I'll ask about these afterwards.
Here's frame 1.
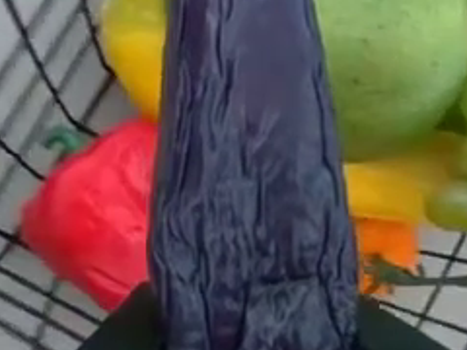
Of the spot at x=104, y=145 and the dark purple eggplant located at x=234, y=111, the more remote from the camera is the spot at x=104, y=145.
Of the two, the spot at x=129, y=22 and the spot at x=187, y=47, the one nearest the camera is the spot at x=187, y=47.
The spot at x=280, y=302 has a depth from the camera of 3.0 inches.
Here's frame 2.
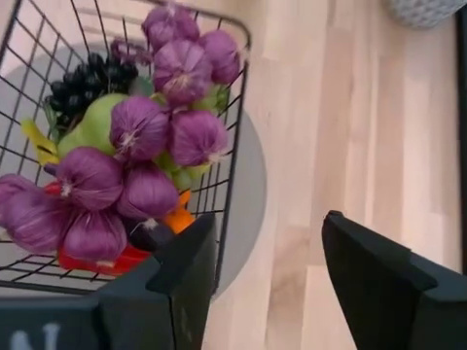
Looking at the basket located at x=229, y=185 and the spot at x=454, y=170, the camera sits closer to the basket located at x=229, y=185.
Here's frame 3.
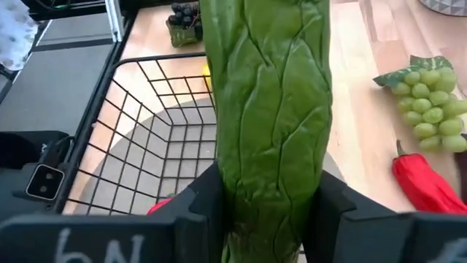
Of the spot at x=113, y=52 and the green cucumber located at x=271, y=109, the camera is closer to the green cucumber located at x=271, y=109.
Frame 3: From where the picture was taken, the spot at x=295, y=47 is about 2.6 inches away.
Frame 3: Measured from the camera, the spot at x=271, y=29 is 2.5 inches away.
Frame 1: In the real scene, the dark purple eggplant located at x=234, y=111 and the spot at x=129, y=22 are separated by 6.2 inches, point to point.
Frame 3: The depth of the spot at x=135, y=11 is 21.8 inches.
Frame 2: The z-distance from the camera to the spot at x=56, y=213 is 9.5 inches.
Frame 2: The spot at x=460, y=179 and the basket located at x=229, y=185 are 16.1 inches apart.
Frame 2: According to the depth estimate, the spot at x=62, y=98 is 13.1 inches from the camera.
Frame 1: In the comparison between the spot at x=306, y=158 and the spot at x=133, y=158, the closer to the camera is the spot at x=306, y=158.
